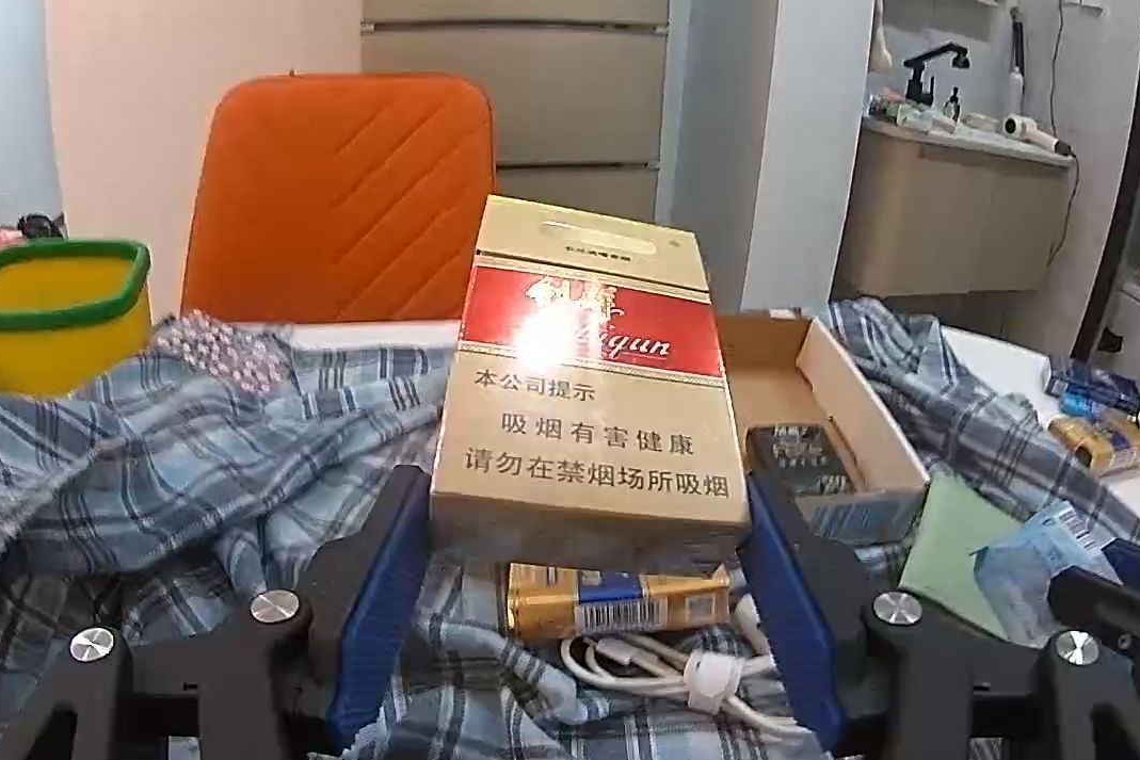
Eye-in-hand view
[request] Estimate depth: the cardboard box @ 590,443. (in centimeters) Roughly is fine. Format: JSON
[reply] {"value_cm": 11}
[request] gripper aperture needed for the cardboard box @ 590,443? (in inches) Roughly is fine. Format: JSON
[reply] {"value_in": 2}
